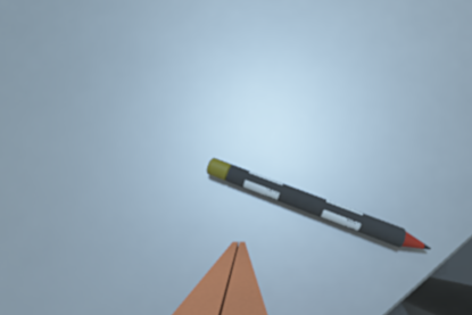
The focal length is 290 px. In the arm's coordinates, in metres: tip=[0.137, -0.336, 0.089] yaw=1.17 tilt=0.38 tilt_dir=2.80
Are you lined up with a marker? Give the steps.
Marker: at (314, 205)
Going straight down, the gripper lands at: (247, 252)
Gap right in the picture ≈ 0.043 m
Gap up in the picture ≈ 0.027 m
Picture right, in the arm's axes = (cos(yaw), sin(yaw)) = (cos(1.17), sin(1.17)) = (0.390, 0.921)
Picture up, in the arm's axes = (-sin(yaw), cos(yaw)) = (-0.921, 0.390)
Move = gap right * picture right + gap up * picture up = 0.043 * (0.390, 0.921) + 0.027 * (-0.921, 0.390) = (-0.008, 0.050) m
New position = tip + move = (0.137, -0.336) + (-0.008, 0.050) = (0.129, -0.286) m
Distance to move = sqrt((-0.008)^2 + 0.050^2) = 0.051 m
Lined up (within 0.02 m)? 0.051 >= 0.02, so no
